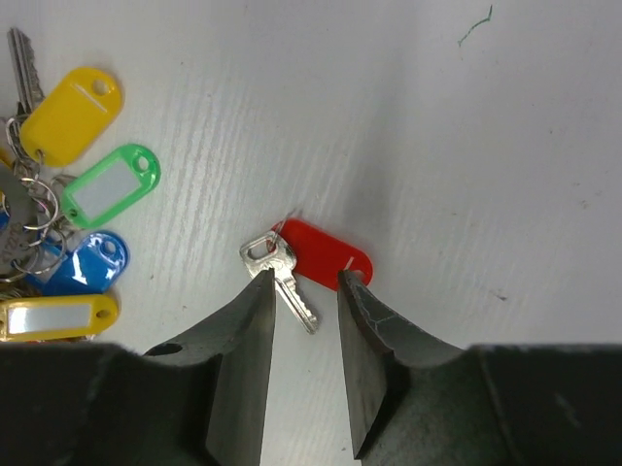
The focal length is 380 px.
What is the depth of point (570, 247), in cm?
15.8
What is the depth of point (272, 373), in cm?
18.2
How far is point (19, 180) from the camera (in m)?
0.16
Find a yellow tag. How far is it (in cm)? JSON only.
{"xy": [85, 102], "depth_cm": 15.2}
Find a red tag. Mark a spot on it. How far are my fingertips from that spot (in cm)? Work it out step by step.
Where the fingertips would meet: pixel (306, 277), depth ~ 14.9 cm
Red tag: pixel (323, 254), depth ~ 16.4 cm
Forward = object depth - fingertip depth = 16.4 - 14.9 = 1.5 cm
Right of the fingertips ~ 0.7 cm
Down from the fingertips ~ -0.8 cm
Distance = sqrt(forward**2 + right**2 + down**2) = sqrt(1.5**2 + 0.7**2 + (-0.8)**2) = 1.8 cm
